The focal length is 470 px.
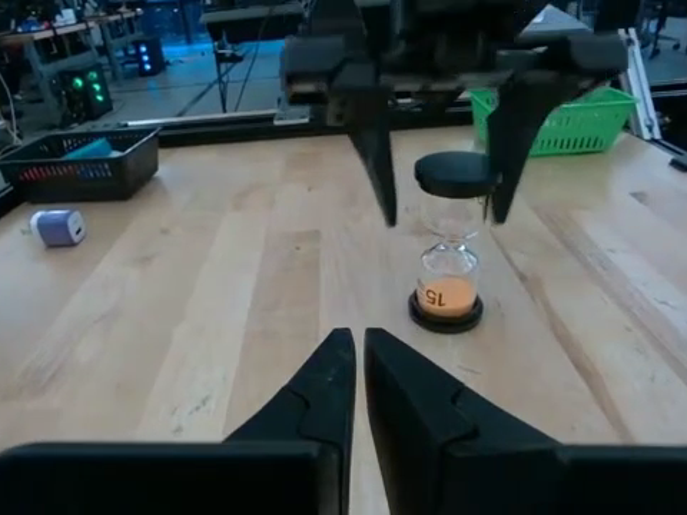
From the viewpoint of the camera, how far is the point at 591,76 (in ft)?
0.781

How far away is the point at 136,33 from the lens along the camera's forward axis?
13.782ft

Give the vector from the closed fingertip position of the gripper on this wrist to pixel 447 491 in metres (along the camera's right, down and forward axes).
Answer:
(0.011, 0.009, -0.052)

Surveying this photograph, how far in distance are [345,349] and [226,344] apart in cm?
20.5

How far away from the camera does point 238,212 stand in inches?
17.46

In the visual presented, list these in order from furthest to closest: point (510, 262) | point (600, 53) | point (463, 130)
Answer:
point (463, 130) → point (510, 262) → point (600, 53)

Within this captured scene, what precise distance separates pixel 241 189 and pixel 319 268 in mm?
186

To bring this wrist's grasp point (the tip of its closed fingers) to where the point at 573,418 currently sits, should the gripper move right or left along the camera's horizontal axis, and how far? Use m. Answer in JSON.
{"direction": "right", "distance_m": 0.106}

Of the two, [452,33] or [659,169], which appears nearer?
[452,33]

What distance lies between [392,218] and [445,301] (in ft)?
0.206

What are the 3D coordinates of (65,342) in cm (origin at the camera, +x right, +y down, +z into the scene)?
(-18.0, 5.5, 28.7)

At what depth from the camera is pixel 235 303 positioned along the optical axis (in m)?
0.316

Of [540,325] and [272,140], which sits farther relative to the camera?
[272,140]

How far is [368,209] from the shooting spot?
1.414 feet

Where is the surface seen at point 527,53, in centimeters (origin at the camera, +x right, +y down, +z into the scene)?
(9.5, -10.6, 24.8)

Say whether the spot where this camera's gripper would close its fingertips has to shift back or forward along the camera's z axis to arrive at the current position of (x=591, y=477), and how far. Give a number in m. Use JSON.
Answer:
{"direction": "back", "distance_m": 0.074}

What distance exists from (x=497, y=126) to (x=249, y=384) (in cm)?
19.7

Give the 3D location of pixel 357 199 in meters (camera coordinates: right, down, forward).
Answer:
(0.012, -0.056, 0.451)

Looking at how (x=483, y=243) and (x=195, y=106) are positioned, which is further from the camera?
(x=195, y=106)

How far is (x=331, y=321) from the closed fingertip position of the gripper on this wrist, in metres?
0.187

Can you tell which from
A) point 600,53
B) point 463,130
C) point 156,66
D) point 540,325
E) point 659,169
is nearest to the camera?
point 600,53

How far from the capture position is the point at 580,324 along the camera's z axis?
11.12 inches

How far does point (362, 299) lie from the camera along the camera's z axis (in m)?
0.313

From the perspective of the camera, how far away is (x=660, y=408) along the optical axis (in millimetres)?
228

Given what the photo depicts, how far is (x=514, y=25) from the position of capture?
23.5 centimetres

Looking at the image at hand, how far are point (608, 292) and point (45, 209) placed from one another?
1.726 ft
